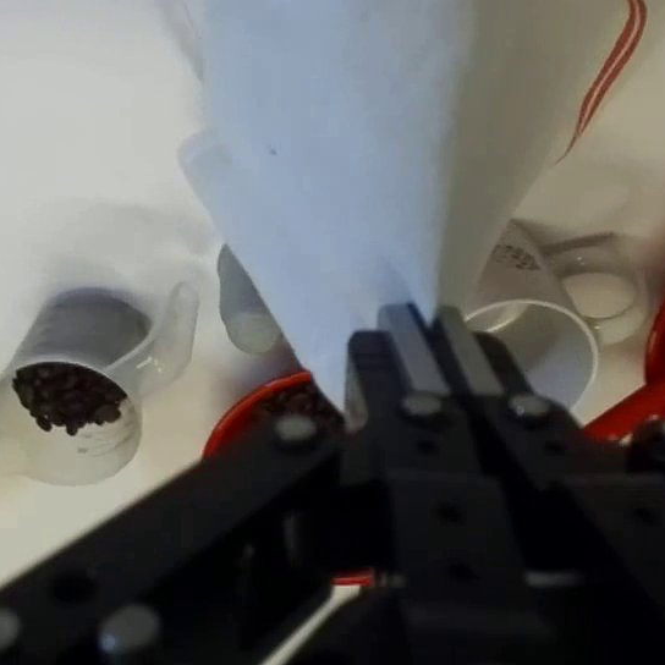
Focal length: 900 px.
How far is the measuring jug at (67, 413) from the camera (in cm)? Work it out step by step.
Real size ≈ 11.8 cm
Endpoints: (30, 478), (133, 298)
Size in pixels = √((133 − 30)² + (478 − 298)²) = 207 px
Distance = focal length × real size ÷ size in pixels = 900 × 11.8 ÷ 207 = 51.3 cm
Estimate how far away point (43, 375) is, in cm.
50.1
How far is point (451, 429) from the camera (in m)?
0.124
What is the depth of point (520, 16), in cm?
16.8
